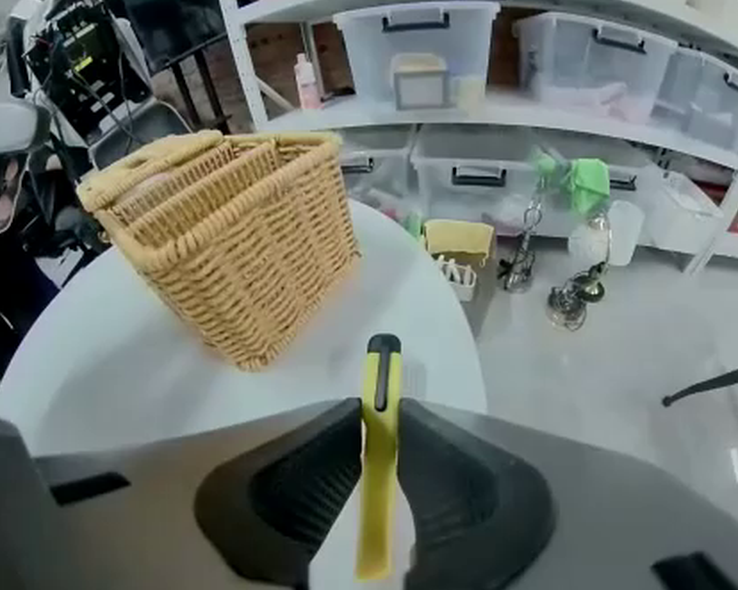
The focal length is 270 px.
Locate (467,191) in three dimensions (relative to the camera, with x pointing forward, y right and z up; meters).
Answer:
(0.843, 0.337, 0.352)

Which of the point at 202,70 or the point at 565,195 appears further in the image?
the point at 202,70

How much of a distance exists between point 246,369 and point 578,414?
0.943m

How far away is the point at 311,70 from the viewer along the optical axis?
74.9cm

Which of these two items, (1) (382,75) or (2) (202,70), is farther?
(2) (202,70)

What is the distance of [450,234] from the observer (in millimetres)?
938

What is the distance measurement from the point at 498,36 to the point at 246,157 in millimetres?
1402

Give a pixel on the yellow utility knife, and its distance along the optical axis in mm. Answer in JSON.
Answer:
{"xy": [378, 464], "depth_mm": 103}

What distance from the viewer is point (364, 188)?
98.6 centimetres

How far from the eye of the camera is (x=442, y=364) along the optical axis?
13.4 cm

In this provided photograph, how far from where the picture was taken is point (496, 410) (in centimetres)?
74.6

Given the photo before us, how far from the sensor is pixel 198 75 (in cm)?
121.5

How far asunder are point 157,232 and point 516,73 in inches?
58.59

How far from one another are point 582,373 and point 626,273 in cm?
57.3

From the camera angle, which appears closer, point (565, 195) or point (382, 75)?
point (382, 75)

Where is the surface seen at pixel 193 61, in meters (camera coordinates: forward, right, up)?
(1.118, -1.077, 1.363)

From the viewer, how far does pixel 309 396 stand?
135 mm

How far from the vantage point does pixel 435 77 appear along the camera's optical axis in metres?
0.579
